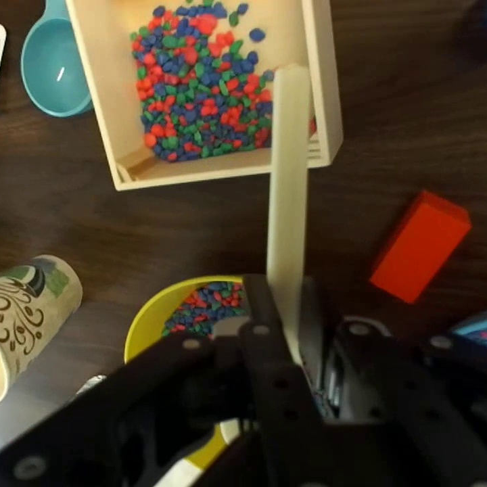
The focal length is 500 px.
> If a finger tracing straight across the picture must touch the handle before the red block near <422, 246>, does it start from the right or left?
left
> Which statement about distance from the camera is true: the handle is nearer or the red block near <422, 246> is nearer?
the handle is nearer
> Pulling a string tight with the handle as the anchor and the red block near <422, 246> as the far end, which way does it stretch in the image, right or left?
right
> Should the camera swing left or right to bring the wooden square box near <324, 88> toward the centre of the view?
right
